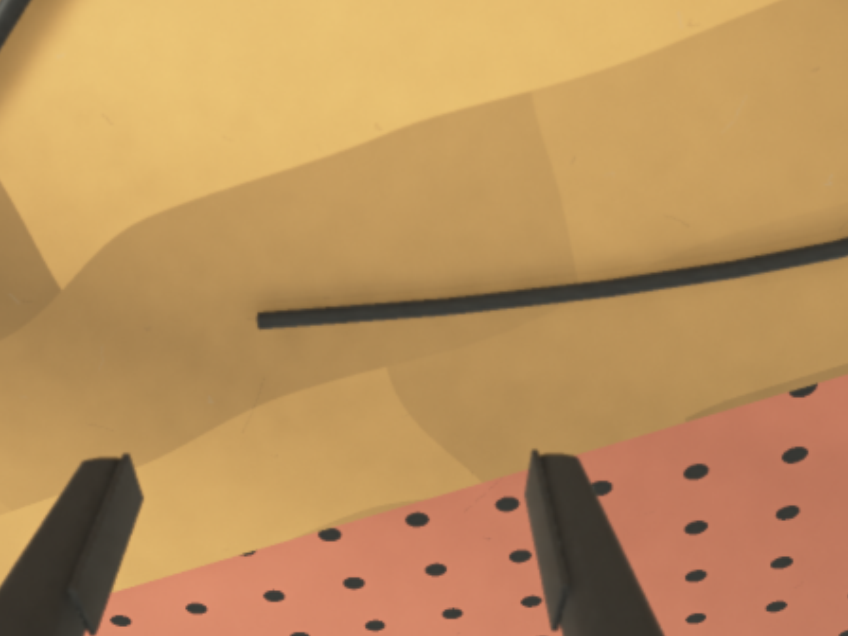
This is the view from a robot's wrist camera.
Operator: how far do I still have to push forward to be even with point (653, 72)
[A] 12.5 cm
[B] 5.9 cm
Robot: B
Operator: Say whether point (811, 540) is less than 10 cm from the pincer tips.
[A] No
[B] Yes
Robot: A
Operator: How far does point (653, 72) sit to either side of the jaws?
[A] left by 6.4 cm
[B] right by 6.4 cm
Robot: B
